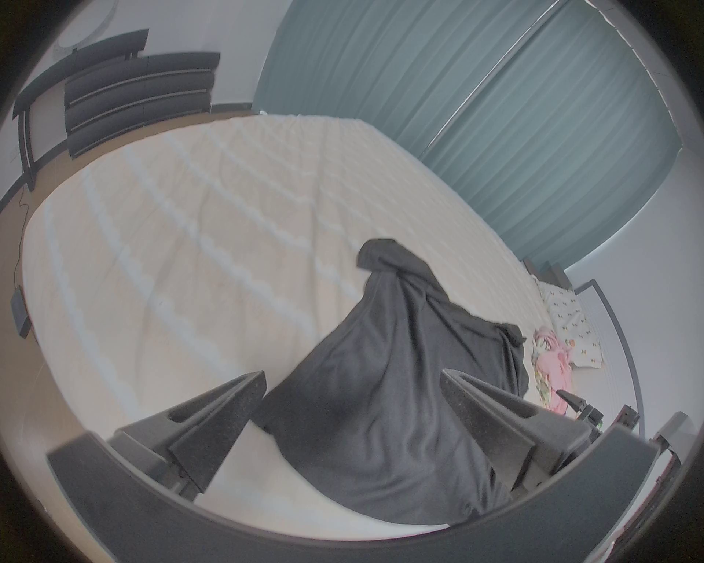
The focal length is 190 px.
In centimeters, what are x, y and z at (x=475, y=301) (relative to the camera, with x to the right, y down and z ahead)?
(28.0, 4.5, 38.3)

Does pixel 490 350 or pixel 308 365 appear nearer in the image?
pixel 308 365

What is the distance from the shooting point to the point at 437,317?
10.81 inches

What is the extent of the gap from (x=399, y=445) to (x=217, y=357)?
0.611ft

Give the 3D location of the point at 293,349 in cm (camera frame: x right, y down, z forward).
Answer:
(-5.2, 6.2, 16.2)

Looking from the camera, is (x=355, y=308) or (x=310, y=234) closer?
(x=355, y=308)

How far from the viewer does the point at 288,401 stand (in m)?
0.133

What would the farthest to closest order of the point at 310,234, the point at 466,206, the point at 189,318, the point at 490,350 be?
the point at 466,206
the point at 490,350
the point at 310,234
the point at 189,318

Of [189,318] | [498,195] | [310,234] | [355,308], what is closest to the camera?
[189,318]

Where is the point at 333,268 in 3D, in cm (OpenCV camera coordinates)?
(-2.2, -1.6, 23.4)

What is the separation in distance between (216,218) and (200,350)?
15.3 cm

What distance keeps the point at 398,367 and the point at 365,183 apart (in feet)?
1.295

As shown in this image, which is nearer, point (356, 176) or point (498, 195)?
point (356, 176)

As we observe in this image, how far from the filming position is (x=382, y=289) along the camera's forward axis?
24.2 centimetres

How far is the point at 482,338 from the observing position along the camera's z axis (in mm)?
309

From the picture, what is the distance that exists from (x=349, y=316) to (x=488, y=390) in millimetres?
155

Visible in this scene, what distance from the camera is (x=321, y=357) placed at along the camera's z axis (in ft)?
0.548

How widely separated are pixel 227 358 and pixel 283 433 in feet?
0.244

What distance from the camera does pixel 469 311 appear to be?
34.5 centimetres

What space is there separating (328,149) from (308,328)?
18.67 inches

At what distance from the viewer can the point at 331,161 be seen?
0.404m

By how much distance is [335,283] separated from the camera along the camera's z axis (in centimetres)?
22.3

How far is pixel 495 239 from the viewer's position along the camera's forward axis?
3.049 ft
